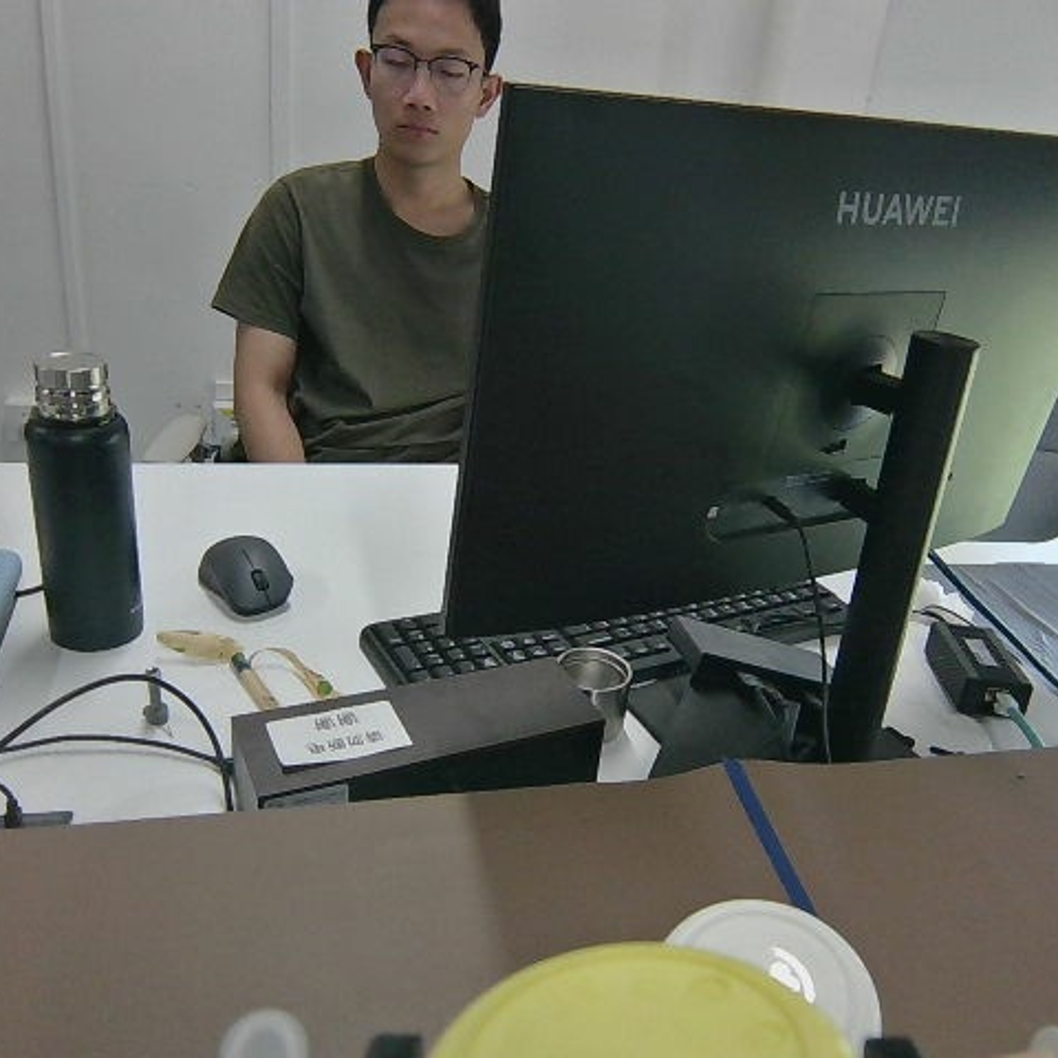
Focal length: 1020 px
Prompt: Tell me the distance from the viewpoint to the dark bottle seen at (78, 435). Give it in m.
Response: approx. 0.730 m

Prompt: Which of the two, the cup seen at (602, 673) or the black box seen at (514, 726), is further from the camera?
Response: the cup

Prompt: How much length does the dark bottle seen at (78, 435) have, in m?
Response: approx. 0.230 m

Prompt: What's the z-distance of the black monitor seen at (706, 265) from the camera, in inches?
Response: approx. 22.2 in

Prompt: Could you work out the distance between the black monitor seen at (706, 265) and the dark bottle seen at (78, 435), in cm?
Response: approx. 46.3 cm

